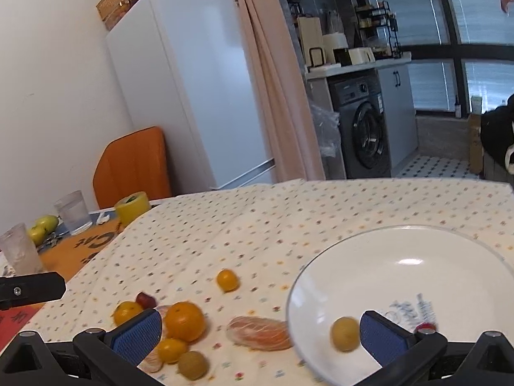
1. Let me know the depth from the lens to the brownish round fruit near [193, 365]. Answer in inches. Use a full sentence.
The brownish round fruit near [193, 365] is at a depth of 9.9 inches.
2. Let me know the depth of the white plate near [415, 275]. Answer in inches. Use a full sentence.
The white plate near [415, 275] is at a depth of 11.1 inches.
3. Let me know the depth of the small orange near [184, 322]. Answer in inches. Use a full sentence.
The small orange near [184, 322] is at a depth of 11.3 inches.
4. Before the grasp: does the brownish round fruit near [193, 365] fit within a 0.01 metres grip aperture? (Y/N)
N
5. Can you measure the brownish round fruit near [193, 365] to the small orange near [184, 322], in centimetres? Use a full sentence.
The small orange near [184, 322] lies at a distance from the brownish round fruit near [193, 365] of about 4.9 centimetres.
